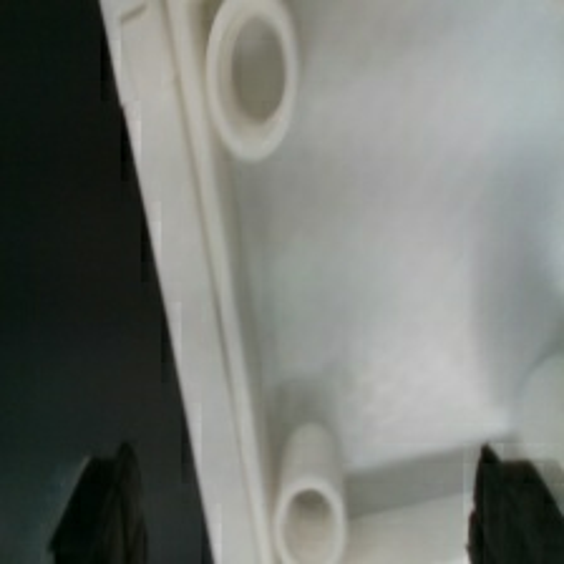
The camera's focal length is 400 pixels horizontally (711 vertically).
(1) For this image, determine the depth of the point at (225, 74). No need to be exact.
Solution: Somewhere near 15 centimeters.
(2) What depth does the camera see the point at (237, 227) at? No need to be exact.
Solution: That's 18 centimeters.
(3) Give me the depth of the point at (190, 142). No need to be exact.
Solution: Maybe 15 centimeters.
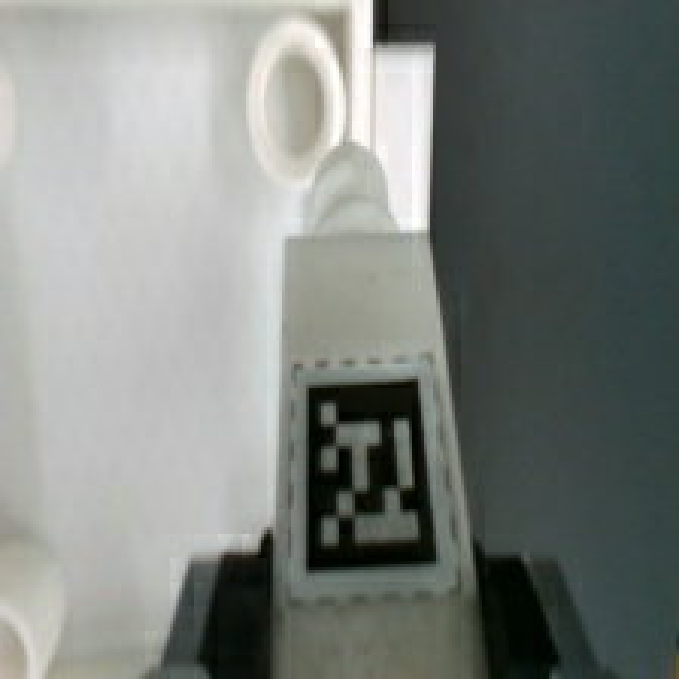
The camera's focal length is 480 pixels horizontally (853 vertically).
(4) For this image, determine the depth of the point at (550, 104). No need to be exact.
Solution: Somewhere near 20 centimeters.
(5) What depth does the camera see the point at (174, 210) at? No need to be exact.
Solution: That's 19 centimeters.
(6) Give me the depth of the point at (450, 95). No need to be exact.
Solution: Maybe 19 centimeters.
